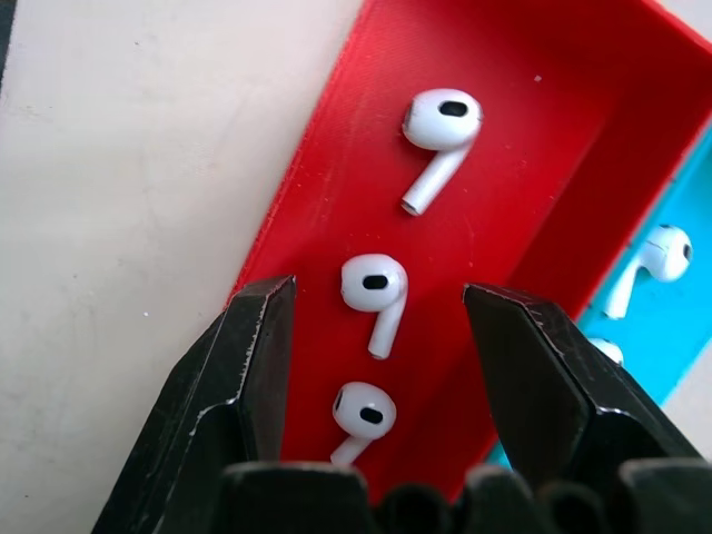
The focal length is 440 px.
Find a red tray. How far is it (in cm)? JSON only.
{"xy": [577, 146], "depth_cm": 11.7}
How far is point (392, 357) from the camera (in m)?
0.126
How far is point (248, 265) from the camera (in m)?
0.115
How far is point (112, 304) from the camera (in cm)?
11.8
